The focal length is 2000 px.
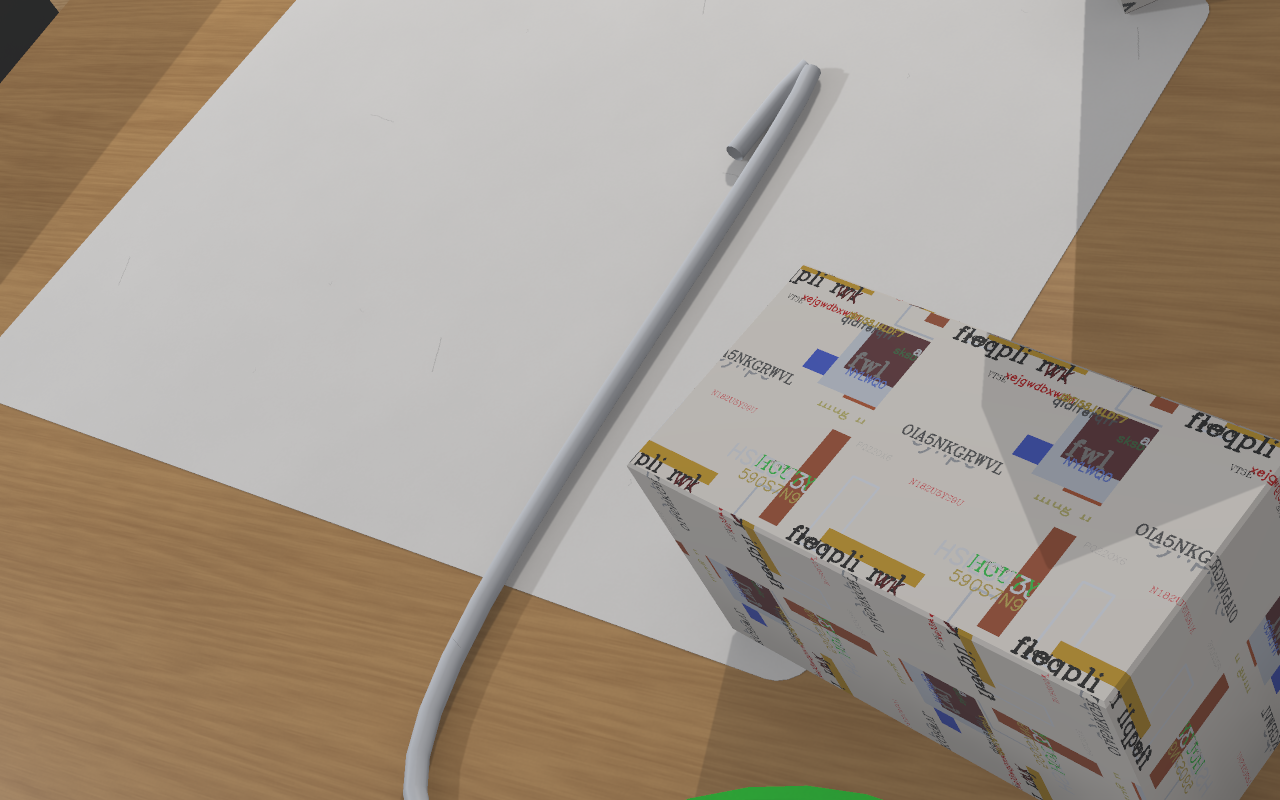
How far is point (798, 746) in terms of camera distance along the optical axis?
0.467 meters

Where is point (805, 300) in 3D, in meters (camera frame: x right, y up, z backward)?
(0.038, 0.023, -0.461)

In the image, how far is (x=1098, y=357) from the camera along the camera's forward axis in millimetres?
506

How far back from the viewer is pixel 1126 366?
501 millimetres

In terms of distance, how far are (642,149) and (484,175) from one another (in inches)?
2.29

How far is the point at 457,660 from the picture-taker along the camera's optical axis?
52.1 centimetres

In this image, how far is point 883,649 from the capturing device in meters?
0.426

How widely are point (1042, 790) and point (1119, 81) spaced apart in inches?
9.08

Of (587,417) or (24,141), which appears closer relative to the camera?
(587,417)

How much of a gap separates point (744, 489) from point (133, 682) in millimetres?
228

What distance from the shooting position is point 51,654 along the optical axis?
594 mm

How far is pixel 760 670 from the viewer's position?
19.11 inches

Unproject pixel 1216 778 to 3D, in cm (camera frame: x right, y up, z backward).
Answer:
(11.6, -7.6, -40.3)

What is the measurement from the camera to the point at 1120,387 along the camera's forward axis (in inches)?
16.05

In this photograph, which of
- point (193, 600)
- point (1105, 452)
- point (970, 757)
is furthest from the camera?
point (193, 600)

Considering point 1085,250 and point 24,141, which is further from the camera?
point 24,141

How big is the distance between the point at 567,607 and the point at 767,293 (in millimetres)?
111

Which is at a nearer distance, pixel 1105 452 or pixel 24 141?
pixel 1105 452

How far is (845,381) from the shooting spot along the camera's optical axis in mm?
440

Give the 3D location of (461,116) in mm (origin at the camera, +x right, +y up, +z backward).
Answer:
(-62, 98, -690)

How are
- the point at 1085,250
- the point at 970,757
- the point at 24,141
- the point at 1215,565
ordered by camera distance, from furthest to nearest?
the point at 24,141
the point at 1085,250
the point at 970,757
the point at 1215,565

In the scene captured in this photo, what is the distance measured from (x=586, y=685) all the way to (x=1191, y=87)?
236 mm

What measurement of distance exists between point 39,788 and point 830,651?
0.794 ft
